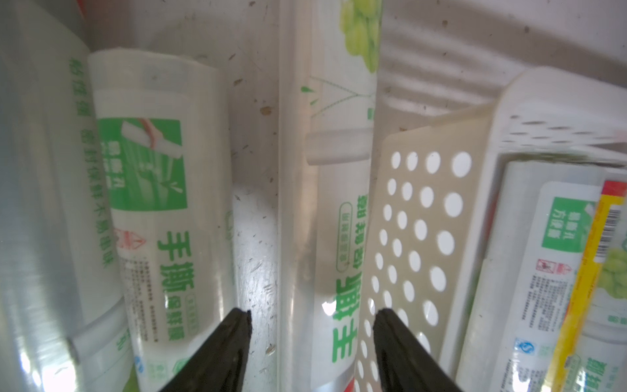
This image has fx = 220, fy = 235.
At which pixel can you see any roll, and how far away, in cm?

336,237, 10.1 centimetres

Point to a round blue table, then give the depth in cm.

No round blue table in view.

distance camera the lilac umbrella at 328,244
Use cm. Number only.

Lilac umbrella not visible.

